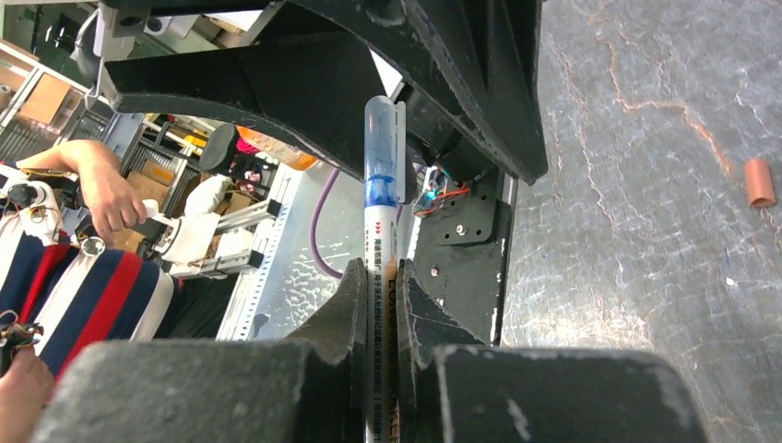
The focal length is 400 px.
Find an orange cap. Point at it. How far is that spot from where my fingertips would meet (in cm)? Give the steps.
Where the fingertips would meet: pixel (384, 267), depth: about 15.0 cm
Orange cap: pixel (761, 197), depth: about 25.3 cm
Ahead = object depth - fingertip depth = 25.3 - 15.0 = 10.3 cm
Right of the fingertips: about 24.0 cm
Down from the fingertips: about -3.3 cm
Distance = sqrt(ahead^2 + right^2 + down^2) = sqrt(10.3^2 + 24.0^2 + (-3.3)^2) = 26.3 cm
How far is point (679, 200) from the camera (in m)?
0.295
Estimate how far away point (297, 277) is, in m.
0.631
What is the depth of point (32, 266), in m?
0.797
